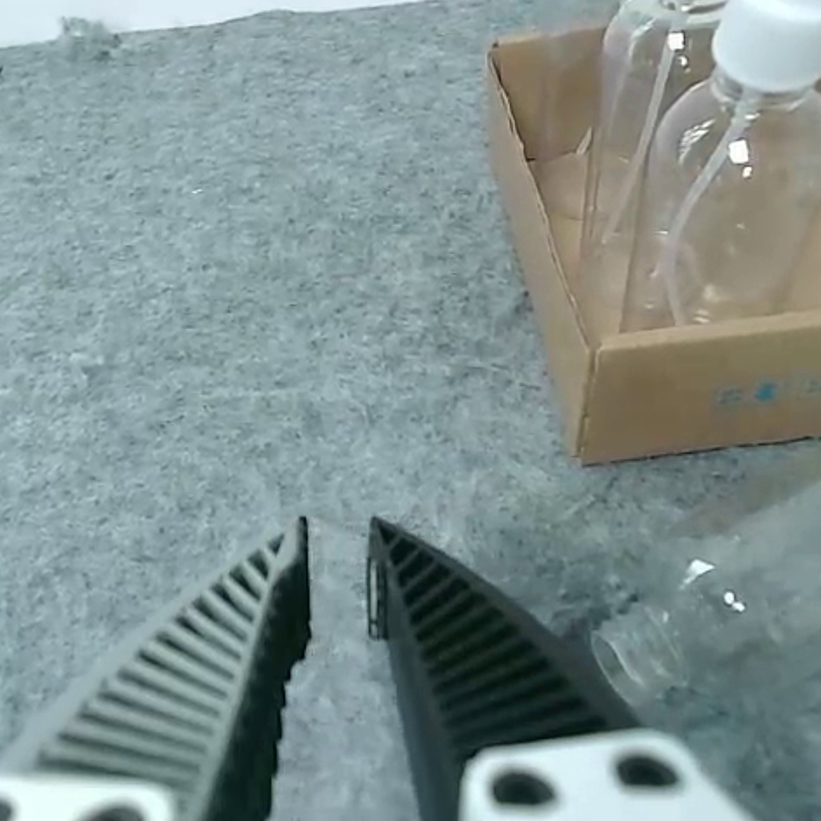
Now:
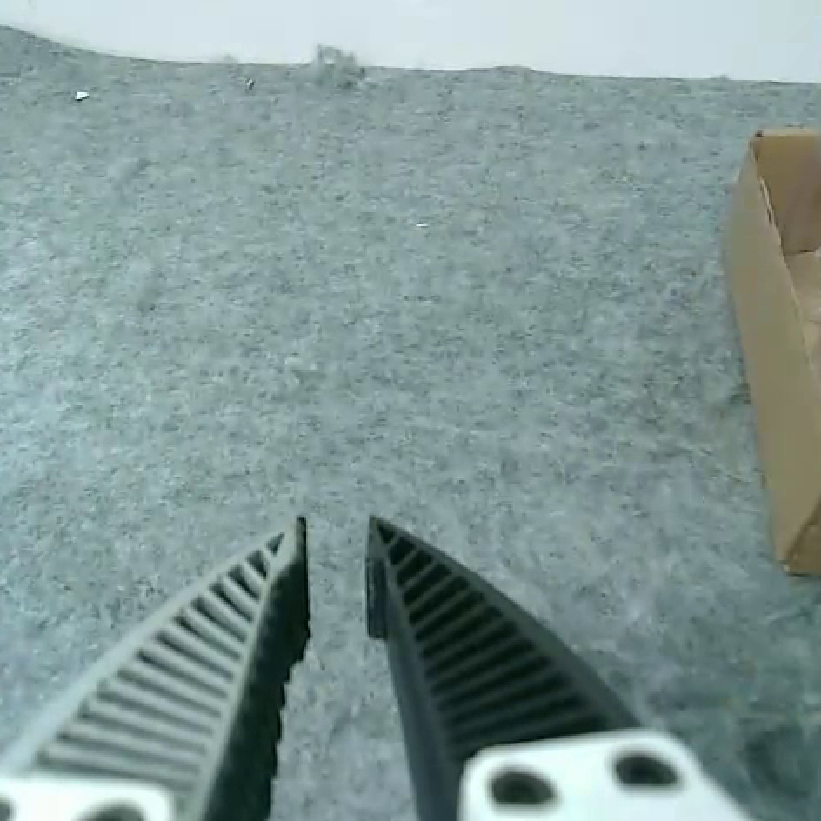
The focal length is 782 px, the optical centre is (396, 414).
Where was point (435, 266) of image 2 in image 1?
[216, 231]
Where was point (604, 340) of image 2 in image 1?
[391, 274]
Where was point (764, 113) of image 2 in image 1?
[520, 23]
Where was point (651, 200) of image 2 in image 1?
[422, 127]
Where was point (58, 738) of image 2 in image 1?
on the gripper
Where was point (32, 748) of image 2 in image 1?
on the gripper
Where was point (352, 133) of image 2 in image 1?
[113, 106]
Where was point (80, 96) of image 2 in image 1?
out of view
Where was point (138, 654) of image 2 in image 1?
on the gripper
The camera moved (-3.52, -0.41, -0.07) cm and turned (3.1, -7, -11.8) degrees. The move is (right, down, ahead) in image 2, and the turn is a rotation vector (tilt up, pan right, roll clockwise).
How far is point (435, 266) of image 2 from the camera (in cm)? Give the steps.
Match in image 1: (216, 231)
Lens distortion: small
Corrected for the turn = (216, 231) rotated by (-3.1, 7, 11.8) degrees = (351, 255)
Disparity in x = 351 − 435 = -84 px
Pixels from centre = 351 − 396 = -45 px
Depth = (focal length × move right − pixels from centre × move ahead) ÷ disparity = (782 × (-3.52) − (-45) × (-0.07)) ÷ (-84) = (-2752.64 − 3.15) ÷ (-84) = -2755.79 ÷ (-84) = 32.8 cm
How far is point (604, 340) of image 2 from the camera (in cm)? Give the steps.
Match in image 1: (391, 274)
Lens distortion: small
Corrected for the turn = (391, 274) rotated by (-3.1, 7, 11.8) degrees = (510, 328)
Disparity in x = 510 − 604 = -94 px
Pixels from centre = 510 − 396 = 114 px
Depth = (focal length × move right − pixels from centre × move ahead) ÷ disparity = (782 × (-3.52) − 114 × (-0.07)) ÷ (-94) = (-2752.64 − (-7.98)) ÷ (-94) = -2744.66 ÷ (-94) = 29.2 cm
